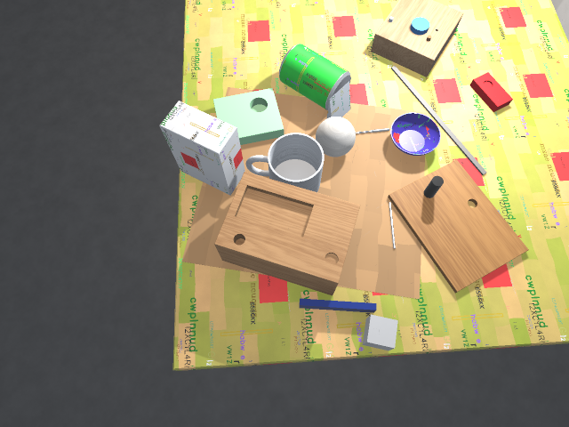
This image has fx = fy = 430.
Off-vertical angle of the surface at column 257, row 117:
90 deg
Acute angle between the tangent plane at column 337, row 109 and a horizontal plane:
78 deg
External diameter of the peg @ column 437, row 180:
1.8 cm
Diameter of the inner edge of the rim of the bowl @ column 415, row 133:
8.2 cm
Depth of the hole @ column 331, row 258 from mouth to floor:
0.4 cm
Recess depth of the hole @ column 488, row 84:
0.3 cm
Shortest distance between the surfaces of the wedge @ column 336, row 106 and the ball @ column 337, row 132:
1.5 cm
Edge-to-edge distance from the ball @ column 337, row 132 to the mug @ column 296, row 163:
1.8 cm
